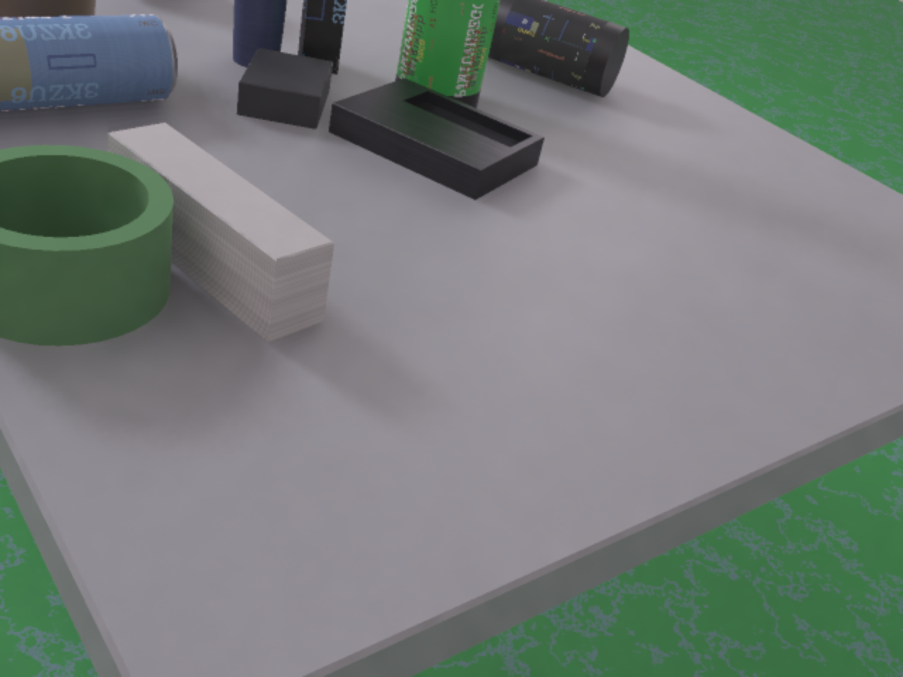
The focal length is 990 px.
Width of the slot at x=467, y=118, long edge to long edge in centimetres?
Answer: 3.1
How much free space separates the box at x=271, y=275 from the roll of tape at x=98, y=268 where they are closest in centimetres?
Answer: 0.5
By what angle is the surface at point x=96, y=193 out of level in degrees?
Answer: 90
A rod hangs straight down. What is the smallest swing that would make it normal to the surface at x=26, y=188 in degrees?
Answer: 90
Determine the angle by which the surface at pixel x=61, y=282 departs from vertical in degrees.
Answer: 0
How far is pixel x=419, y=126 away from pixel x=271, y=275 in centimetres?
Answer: 24.1
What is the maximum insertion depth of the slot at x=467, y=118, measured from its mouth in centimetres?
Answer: 0.8
